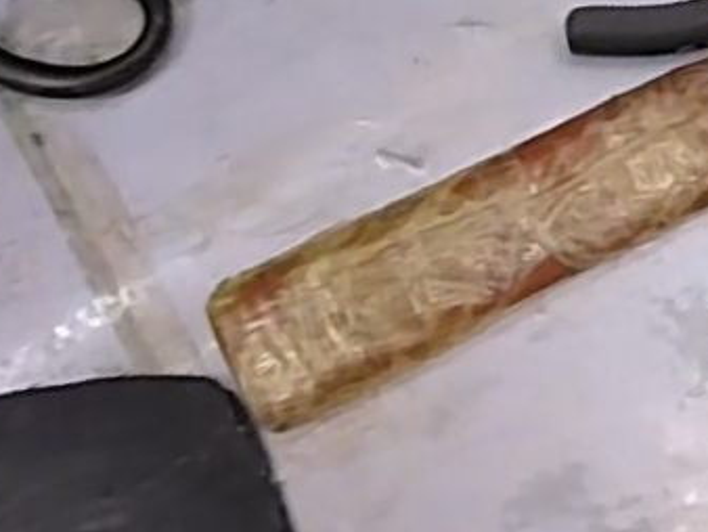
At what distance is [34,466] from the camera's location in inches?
12.78

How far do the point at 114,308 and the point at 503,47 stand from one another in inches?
5.01

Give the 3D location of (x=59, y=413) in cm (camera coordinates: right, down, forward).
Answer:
(-7.5, 3.8, 32.8)

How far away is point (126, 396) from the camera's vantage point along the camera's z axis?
1.074ft

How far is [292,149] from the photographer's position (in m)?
0.34

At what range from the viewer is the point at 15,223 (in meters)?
0.34

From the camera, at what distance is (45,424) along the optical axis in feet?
1.07

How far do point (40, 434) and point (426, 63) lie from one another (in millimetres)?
141

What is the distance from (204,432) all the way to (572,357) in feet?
0.32

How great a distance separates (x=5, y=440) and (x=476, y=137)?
0.477ft

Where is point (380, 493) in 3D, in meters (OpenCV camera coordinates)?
(0.007, 0.059, 0.318)

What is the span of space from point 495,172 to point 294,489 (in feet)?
0.32

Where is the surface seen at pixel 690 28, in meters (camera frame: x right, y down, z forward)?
(0.091, -0.064, 0.319)

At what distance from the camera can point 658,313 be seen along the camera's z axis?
318mm

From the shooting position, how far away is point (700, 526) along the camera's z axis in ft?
1.01

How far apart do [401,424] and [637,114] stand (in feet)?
0.34

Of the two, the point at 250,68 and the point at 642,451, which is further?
the point at 250,68

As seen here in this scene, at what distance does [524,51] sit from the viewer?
1.097ft

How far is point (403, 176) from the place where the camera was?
1.091 feet
